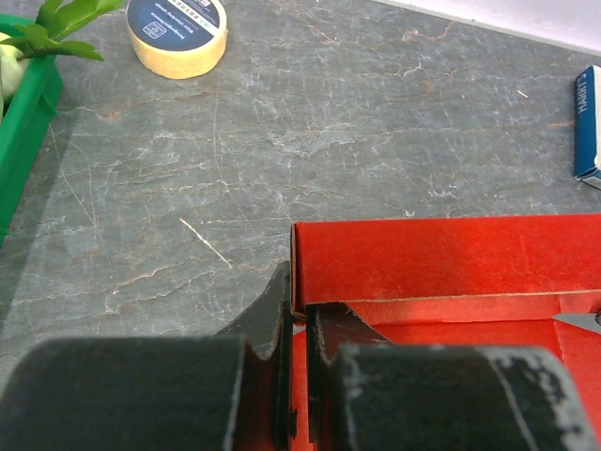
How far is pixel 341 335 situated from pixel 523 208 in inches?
17.92

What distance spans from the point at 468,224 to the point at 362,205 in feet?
0.99

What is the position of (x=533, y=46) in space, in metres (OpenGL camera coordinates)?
(0.355, 0.281, -0.569)

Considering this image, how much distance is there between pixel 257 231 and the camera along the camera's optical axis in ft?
1.20

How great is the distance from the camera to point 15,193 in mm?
317

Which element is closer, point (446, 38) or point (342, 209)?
point (342, 209)

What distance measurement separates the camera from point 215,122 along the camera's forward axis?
15.76 inches

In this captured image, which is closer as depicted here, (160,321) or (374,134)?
(160,321)

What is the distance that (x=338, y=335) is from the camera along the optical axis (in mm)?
79

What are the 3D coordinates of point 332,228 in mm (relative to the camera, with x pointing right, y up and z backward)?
(7, -1, -101)

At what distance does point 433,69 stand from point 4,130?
1.588 ft

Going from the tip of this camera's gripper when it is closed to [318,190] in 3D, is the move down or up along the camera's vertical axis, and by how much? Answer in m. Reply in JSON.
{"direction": "up", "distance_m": 0.058}

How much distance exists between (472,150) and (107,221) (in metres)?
0.42

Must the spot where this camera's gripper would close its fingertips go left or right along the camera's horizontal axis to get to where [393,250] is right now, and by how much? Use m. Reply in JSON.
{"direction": "right", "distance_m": 0.026}

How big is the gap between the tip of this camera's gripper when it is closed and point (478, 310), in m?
0.09

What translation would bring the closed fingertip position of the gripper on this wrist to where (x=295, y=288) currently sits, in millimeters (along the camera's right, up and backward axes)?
(-1, 3, 53)

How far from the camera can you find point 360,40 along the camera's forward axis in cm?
49.0

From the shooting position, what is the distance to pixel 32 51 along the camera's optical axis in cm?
29.8

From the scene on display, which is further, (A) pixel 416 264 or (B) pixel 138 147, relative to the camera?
(B) pixel 138 147

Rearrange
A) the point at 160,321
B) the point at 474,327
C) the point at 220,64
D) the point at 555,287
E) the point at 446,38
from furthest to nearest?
the point at 446,38, the point at 220,64, the point at 160,321, the point at 474,327, the point at 555,287

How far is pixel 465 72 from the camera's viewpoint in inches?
20.22

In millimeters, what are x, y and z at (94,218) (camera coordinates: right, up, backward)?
(-196, 7, -338)

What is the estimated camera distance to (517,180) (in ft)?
1.52

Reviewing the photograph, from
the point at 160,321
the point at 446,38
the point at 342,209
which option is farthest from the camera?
the point at 446,38

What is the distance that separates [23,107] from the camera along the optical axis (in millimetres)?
297

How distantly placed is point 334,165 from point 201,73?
184 mm

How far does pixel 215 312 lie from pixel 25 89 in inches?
9.65
